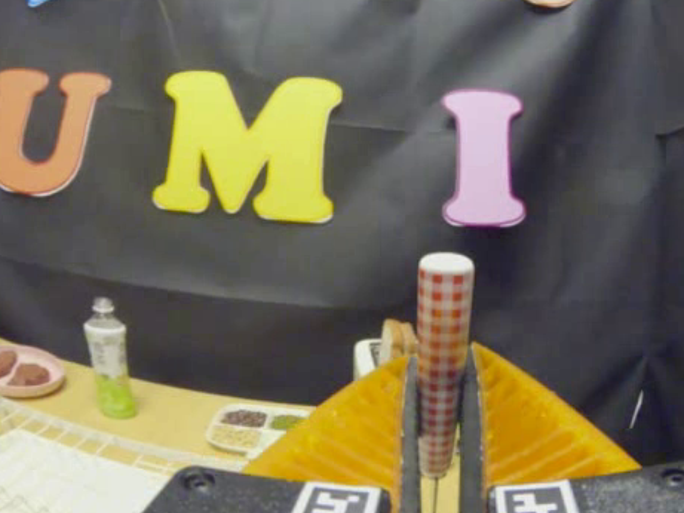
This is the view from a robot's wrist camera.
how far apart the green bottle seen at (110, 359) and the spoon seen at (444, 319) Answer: 65 cm
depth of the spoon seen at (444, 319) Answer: 12 cm
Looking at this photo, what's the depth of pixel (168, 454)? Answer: 56 cm
